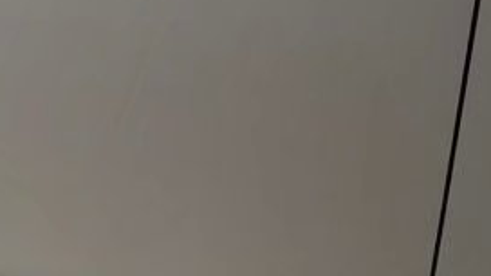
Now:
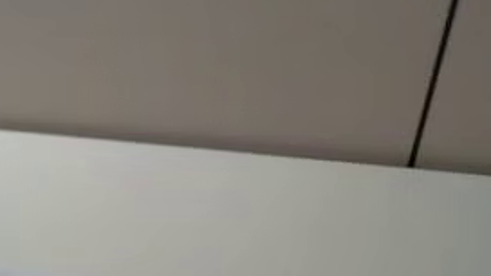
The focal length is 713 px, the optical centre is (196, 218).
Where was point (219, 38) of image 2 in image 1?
[279, 251]
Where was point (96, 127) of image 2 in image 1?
out of view
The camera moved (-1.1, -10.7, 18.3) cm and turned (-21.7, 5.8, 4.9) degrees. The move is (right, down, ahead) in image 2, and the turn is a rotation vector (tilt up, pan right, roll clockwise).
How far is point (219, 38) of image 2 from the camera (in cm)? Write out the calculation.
In image 1: (279, 251)
Lens distortion: small
With the camera's turn undone = (279, 251) rotated by (21.7, -5.8, -4.9) degrees = (199, -32)
Parallax in y = -32 − 38 = -70 px
Pixels from centre = -32 − 218 = -250 px
Depth = (focal length × move down − pixels from centre × move ahead) ÷ parallax = (713 × (-10.7) − (-250) × 18.3) ÷ (-70) = (-7629.1 − (-4575)) ÷ (-70) = -3054.1 ÷ (-70) = 43.6 cm
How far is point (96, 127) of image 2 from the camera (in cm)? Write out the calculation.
In image 1: out of view, so can't triangulate
Depth by eye ≈ 49.4 cm
